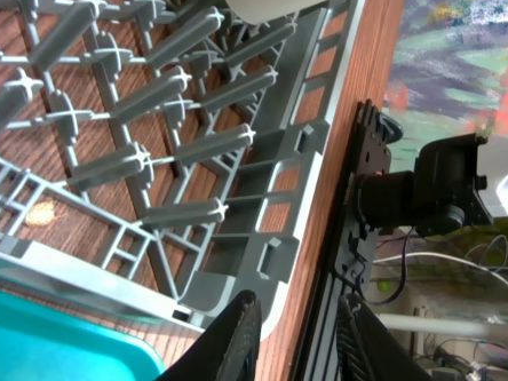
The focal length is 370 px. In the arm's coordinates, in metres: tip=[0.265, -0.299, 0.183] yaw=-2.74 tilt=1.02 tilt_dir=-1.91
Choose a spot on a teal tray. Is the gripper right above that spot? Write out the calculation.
Teal tray: pixel (5, 339)
Spot straight below the gripper: (131, 287)
Gap right in the image ≈ -0.021 m
Gap up in the image ≈ -0.031 m
Image right, in the arm's axes = (cos(yaw), sin(yaw)) = (cos(-2.74), sin(-2.74)) = (-0.920, -0.391)
Image up, in the arm's axes = (-sin(yaw), cos(yaw)) = (0.391, -0.920)
Move = gap right × image right + gap up × image up = -0.021 × (-0.920, -0.391) + (-0.031) × (0.391, -0.920) = (0.007, 0.037) m
Goal = tip + move = (0.265, -0.299) + (0.007, 0.037) = (0.272, -0.262) m
Distance to move = √(0.007² + 0.037²) = 0.038 m
Lined up (within 0.02 m)? 0.038 ≥ 0.02, so no
